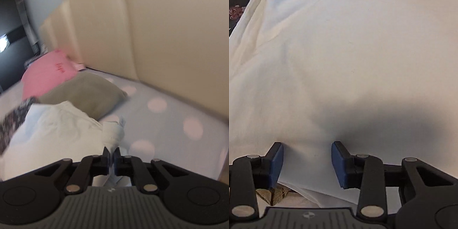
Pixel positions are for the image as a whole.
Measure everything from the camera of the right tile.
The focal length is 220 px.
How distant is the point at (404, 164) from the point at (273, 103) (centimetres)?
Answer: 8.5 centimeters
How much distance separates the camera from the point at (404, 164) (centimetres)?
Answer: 9.6 centimeters
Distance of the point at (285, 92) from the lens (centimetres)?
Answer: 13.5 centimeters
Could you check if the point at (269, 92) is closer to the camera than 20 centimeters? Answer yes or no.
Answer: yes
